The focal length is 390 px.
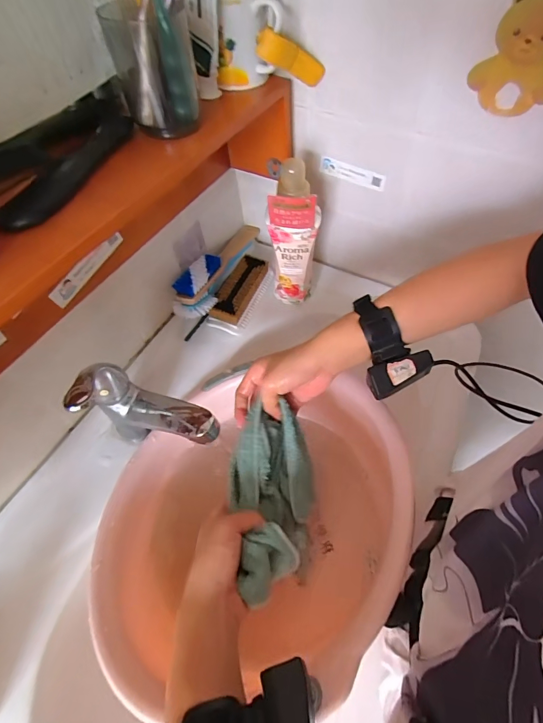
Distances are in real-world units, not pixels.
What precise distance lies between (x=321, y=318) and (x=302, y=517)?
1.135 feet

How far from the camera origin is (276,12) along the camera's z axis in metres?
0.36

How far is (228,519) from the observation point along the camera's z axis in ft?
1.23

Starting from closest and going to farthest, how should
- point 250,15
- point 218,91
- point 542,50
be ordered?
point 542,50, point 250,15, point 218,91

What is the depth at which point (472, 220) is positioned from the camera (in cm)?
48.9

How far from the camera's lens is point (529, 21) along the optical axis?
12.18 inches

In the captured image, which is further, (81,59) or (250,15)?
(250,15)

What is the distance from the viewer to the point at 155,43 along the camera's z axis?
0.32m

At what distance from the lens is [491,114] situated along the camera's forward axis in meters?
0.39

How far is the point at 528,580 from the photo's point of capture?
19.8 cm

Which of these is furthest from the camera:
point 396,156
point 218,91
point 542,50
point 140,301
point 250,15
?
point 140,301

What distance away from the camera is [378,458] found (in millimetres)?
549

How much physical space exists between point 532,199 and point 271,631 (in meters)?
0.59

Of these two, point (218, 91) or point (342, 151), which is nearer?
point (218, 91)

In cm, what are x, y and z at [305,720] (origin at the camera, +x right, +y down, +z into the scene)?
(2.6, 23.4, 28.5)

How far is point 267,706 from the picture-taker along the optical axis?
0.29 metres

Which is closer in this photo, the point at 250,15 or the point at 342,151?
the point at 250,15

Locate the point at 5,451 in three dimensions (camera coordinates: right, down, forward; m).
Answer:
(-0.304, 0.098, 0.497)

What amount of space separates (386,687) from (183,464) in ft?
1.09

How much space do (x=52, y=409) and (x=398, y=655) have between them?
0.46 meters

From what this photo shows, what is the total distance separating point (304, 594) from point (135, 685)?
189mm

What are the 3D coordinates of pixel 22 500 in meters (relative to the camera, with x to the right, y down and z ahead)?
(-0.292, 0.158, 0.515)

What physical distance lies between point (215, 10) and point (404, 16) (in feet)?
0.65
